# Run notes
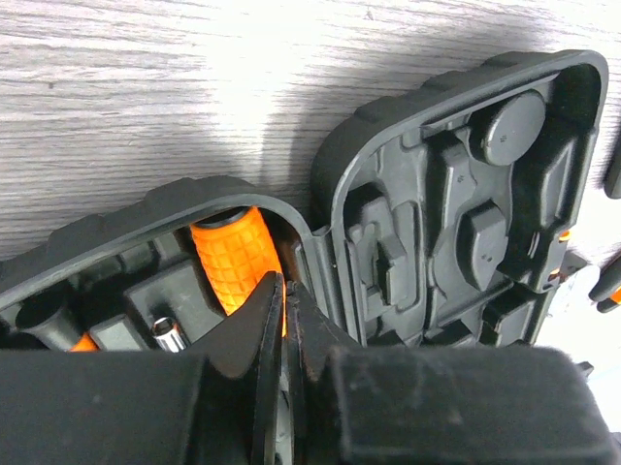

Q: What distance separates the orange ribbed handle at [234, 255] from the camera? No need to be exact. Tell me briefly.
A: Approximately 0.13 meters.
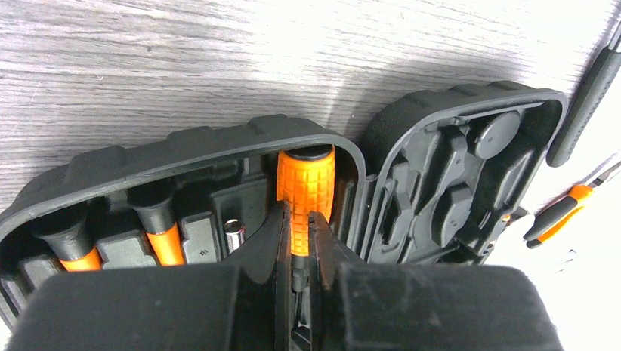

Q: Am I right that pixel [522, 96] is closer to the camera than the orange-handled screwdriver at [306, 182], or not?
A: nope
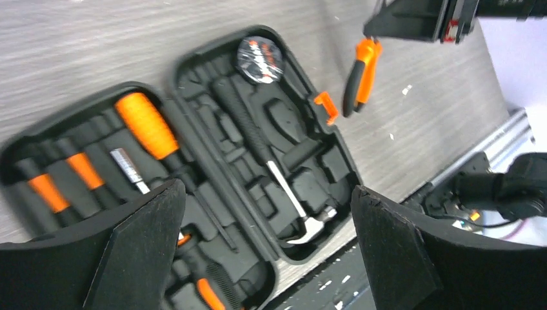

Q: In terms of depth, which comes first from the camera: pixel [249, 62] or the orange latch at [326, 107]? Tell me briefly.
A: Looks like pixel [249, 62].
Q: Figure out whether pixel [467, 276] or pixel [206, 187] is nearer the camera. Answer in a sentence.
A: Pixel [467, 276] is nearer the lens.
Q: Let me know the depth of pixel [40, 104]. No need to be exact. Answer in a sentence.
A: I'd say 0.24 meters.
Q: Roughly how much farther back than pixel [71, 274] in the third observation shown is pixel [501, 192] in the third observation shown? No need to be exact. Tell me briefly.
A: Roughly 0.34 meters.
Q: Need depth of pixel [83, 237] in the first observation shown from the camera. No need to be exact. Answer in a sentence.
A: I'd say 0.12 meters.
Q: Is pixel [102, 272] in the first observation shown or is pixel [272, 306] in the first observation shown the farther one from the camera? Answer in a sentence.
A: Pixel [102, 272] in the first observation shown is further.
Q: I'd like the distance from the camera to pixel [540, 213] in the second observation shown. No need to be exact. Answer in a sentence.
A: Pixel [540, 213] in the second observation shown sits about 0.39 meters away.
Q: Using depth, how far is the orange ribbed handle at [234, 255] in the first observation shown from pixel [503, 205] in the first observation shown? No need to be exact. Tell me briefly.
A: About 0.17 meters, straight-line.
